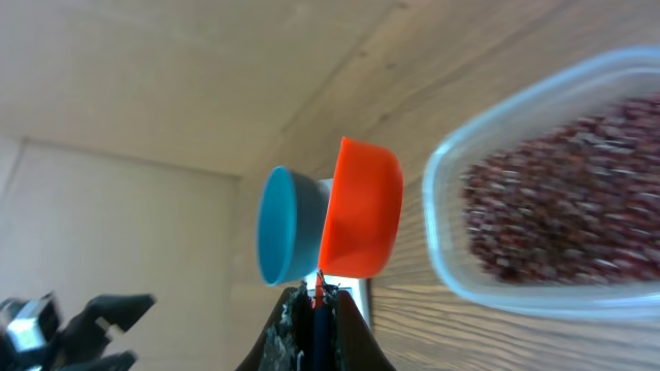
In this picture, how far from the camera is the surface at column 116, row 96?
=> ~714 millimetres
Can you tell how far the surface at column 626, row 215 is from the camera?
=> ~169 millimetres
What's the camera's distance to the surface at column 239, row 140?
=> ~913 millimetres
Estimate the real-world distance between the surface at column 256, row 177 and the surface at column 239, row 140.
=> ~139 millimetres
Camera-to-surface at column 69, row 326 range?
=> ~419 millimetres
